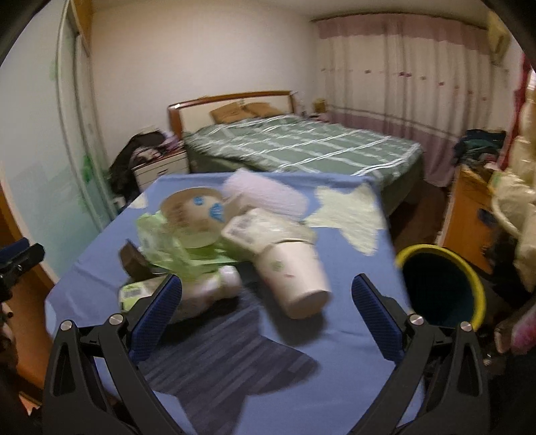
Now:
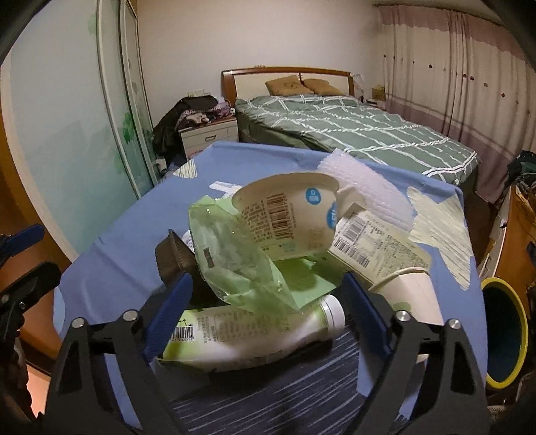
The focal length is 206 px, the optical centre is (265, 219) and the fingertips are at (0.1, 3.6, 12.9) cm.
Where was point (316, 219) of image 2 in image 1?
[201, 214]
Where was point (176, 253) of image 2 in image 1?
[132, 251]
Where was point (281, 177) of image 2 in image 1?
[180, 193]
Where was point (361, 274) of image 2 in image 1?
[248, 249]
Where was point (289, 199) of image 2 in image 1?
[184, 204]
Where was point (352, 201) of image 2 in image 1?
[244, 203]
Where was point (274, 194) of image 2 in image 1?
[176, 203]
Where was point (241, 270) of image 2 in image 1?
[164, 250]
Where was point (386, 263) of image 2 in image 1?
[267, 239]
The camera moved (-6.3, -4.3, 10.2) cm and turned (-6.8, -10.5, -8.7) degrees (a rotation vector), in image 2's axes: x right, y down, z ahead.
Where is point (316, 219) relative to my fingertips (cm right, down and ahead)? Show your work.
Match in image 1: (201, 214)
Lens distortion: small
With the camera's turn undone = (201, 214) rotated by (6.8, 10.5, 8.7) degrees = (243, 183)
Shift in x = 243 - 316 = -73 px
Pixels from centre = 243 - 265 = -22 px
Depth = (focal length · move right - pixels from centre · move ahead) / shift = (206 · (-6.3) - (-22) · 10.2) / (-73) = (-1297.8 - (-224.4)) / (-73) = -1073.4 / (-73) = 14.7 cm
Right of the camera = (x - centre x) · depth / focal length = (316 - 265) · 14.7 / 206 = 3.6 cm
Down from the camera = (y - centre y) · depth / focal length = (219 - 219) · 14.7 / 206 = 0.0 cm
From the fingertips = (right, down, depth) - fingertips = (3.6, 0.0, 14.7) - (0.1, 3.6, 12.9) = (3.5, -3.6, 1.8) cm
Between the fingers? no
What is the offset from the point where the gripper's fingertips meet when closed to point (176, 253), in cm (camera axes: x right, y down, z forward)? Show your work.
Match in image 1: (132, 251)
Lens distortion: significant, but it mostly cancels in the depth
With the camera's turn undone = (132, 251) rotated by (6.8, 10.5, 8.7) degrees = (180, 209)
Shift in y = 209 - 253 = -44 px
Pixels from centre = 209 - 219 = -10 px
Depth = (focal length · move down - pixels from centre · move ahead) / shift = (206 · (-4.3) - (-10) · 10.2) / (-44) = (-885.8 - (-102)) / (-44) = -783.8 / (-44) = 17.8 cm
Right of the camera ≈ -8.4 cm
Down from the camera ≈ 3.2 cm
From the fingertips = (right, down, depth) - fingertips = (-8.4, 3.2, 17.8) - (0.1, 3.6, 12.9) = (-8.5, -0.4, 4.9) cm
Between the fingers? no
